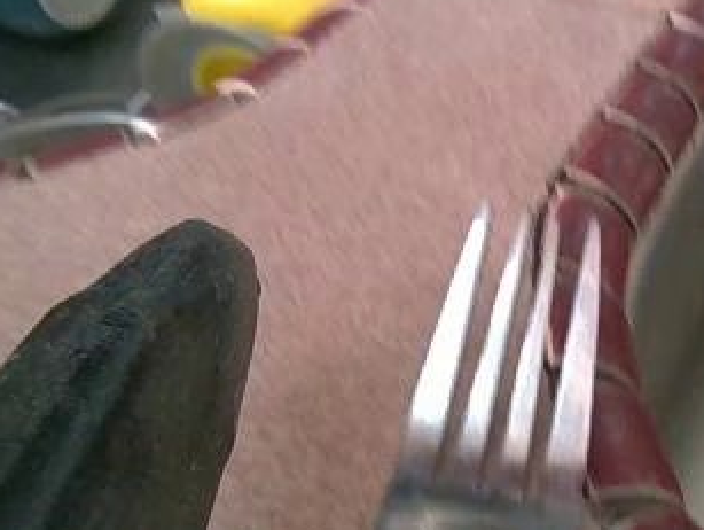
Is the spot at pixel (x=184, y=430) or is the spot at pixel (x=480, y=315) the farther one from the camera?
The spot at pixel (x=480, y=315), I'd say.

The spot at pixel (x=613, y=501) — depth?
That's 112 mm.

How far apart are the spot at pixel (x=466, y=386) and the spot at pixel (x=613, y=501) in real space, point to point?
Estimated: 25 mm.

Need depth of the spot at pixel (x=466, y=386) from the camera.
It's about 126 mm away.

Judging from the image, how far is the spot at pixel (x=510, y=382) from the spot at pixel (x=620, y=225)?
Straight line: 43 mm.

How far off is the spot at pixel (x=620, y=225) from whoever took this picture?
It's about 152 mm away.

what depth is the spot at pixel (x=689, y=221) at
Maybe 187 mm.

Compute the depth of the spot at pixel (x=510, y=382) in camera coordinates.
Roughly 124 mm.

